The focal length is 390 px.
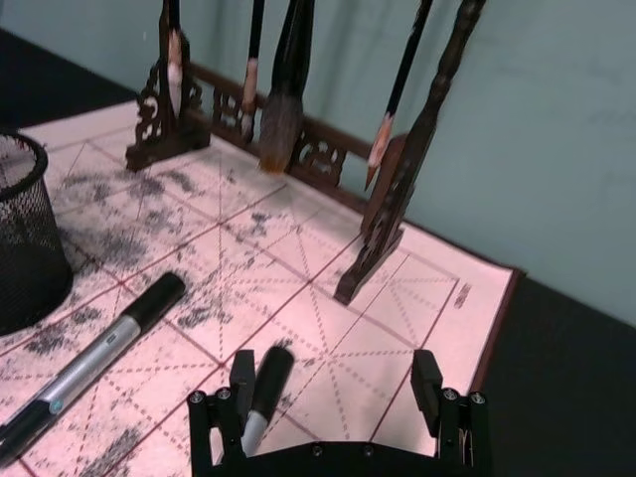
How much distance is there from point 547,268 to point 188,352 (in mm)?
329

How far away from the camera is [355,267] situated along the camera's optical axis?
0.297 meters

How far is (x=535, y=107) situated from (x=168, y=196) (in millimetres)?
329

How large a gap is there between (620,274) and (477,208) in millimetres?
133

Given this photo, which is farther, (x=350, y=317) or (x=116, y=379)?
(x=350, y=317)

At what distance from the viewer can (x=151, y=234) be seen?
321 mm

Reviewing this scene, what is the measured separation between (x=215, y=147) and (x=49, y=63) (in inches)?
12.00

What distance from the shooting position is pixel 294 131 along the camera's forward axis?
296 mm

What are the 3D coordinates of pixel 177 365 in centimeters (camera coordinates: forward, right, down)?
(23.8, -8.4, 7.7)

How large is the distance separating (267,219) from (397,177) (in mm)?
140

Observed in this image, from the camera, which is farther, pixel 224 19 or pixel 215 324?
pixel 224 19

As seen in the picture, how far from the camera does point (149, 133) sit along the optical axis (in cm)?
39.1

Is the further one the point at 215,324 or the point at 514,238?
the point at 514,238

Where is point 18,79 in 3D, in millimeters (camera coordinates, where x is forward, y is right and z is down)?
(487, -373, -200)

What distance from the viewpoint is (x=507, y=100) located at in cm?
32.8

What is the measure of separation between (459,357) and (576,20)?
0.858ft

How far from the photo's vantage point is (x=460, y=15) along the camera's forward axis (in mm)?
216

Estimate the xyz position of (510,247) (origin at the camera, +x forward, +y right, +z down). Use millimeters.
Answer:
(379, 190, 9)

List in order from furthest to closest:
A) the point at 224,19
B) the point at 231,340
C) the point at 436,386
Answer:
1. the point at 224,19
2. the point at 231,340
3. the point at 436,386

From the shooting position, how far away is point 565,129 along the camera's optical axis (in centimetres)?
31.6

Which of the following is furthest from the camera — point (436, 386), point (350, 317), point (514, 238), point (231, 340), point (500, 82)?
point (514, 238)

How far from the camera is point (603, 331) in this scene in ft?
1.079

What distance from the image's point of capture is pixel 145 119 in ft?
1.216
